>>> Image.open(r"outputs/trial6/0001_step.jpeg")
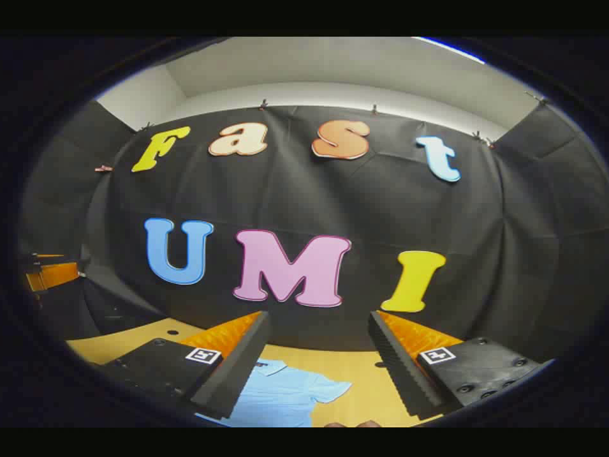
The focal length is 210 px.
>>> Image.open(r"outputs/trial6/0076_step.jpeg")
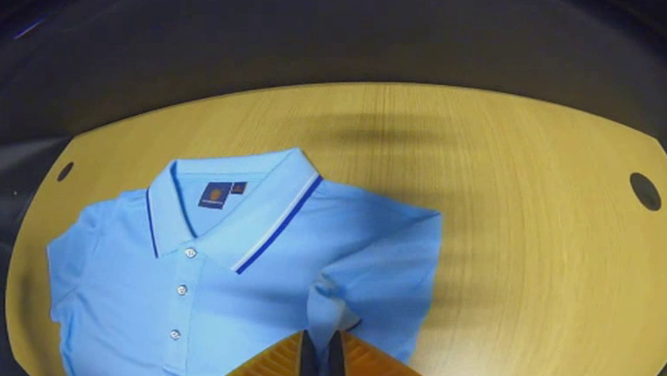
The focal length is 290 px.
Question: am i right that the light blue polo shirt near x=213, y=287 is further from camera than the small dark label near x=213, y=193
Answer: no

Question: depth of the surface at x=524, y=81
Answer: 24.2 cm

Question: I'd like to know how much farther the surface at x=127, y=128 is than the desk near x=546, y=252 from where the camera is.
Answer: 18.7 cm

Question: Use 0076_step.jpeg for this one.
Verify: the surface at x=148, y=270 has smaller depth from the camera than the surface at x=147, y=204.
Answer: yes

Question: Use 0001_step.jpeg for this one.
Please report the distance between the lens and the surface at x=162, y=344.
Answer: 6.8 cm

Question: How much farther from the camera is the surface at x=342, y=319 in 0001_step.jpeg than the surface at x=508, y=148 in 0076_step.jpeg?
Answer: 45.4 cm

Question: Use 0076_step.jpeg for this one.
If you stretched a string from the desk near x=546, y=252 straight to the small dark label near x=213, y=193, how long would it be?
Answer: 26.0 cm

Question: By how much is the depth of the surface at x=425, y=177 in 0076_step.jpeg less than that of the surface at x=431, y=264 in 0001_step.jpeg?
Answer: 43.9 cm

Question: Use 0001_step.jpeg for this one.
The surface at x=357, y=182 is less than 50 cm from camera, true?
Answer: no

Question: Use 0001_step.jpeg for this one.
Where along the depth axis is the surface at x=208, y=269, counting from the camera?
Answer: 71.1 cm

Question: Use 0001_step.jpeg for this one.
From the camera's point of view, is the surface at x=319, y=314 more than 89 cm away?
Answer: no

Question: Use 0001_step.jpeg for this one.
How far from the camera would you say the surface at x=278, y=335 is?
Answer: 69.0 cm

